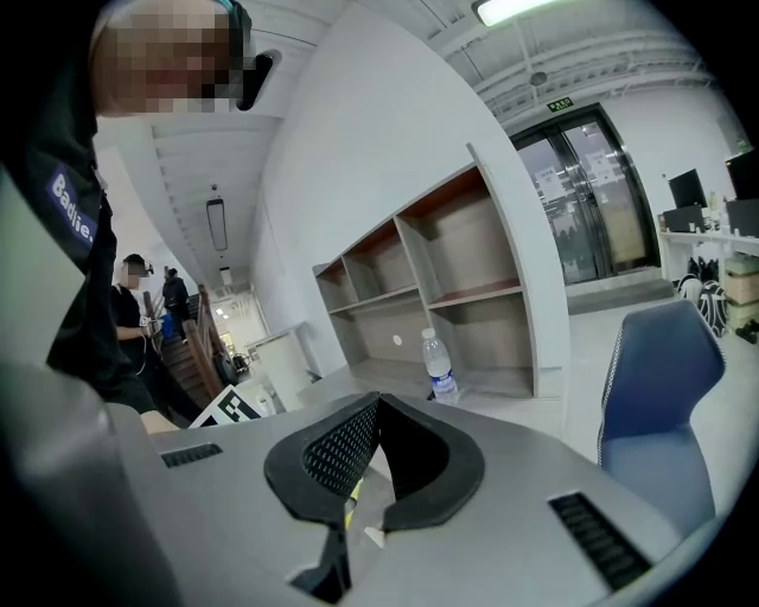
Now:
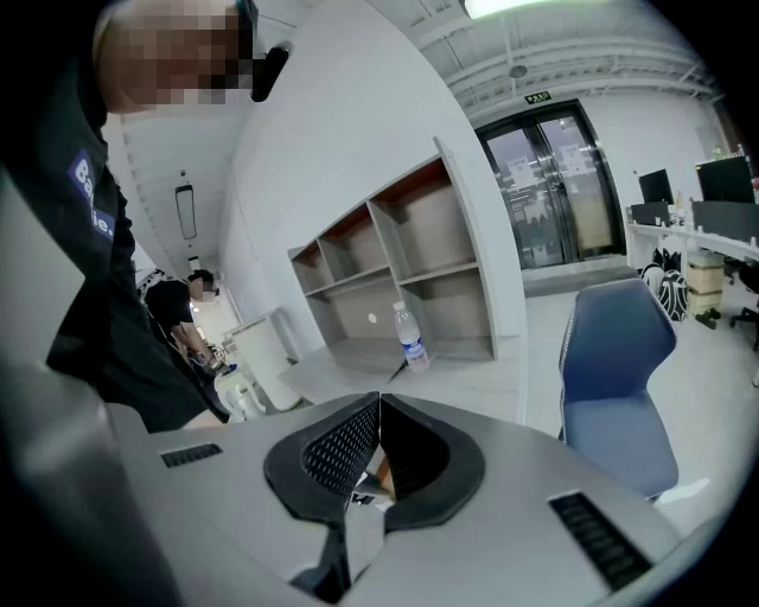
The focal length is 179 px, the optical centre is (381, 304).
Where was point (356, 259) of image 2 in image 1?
[382, 278]
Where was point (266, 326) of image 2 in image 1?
[289, 340]
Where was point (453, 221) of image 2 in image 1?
[489, 237]
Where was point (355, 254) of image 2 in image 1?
[381, 273]
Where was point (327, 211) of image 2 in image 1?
[353, 227]
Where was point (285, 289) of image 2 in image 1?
[309, 305]
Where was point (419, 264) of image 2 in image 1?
[450, 286]
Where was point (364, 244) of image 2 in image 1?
[391, 263]
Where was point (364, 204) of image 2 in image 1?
[391, 220]
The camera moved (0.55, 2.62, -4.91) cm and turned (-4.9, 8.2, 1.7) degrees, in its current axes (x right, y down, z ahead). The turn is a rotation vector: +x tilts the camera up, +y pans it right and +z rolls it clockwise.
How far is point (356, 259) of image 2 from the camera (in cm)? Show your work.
Same point in image 1: (382, 278)
Lens distortion: small
Corrected for the turn = (382, 278) rotated by (4.9, -8.2, -1.7) degrees = (355, 262)
Parallax in y = 262 − 259 = 3 px, too small to triangulate
Depth by eye ≈ 76.6 cm
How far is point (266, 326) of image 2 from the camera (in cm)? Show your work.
Same point in image 1: (289, 340)
Lens distortion: too large to triangulate
Depth by eye ≈ 116.5 cm
